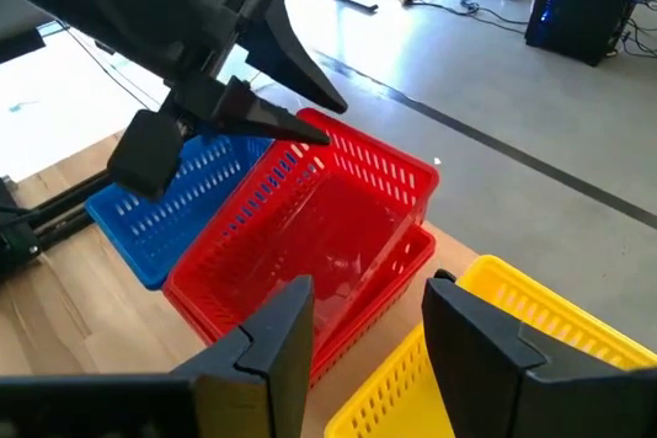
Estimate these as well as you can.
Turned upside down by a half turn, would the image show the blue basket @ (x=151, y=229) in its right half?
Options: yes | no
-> yes
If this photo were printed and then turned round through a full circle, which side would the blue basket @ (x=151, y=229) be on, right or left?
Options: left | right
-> left
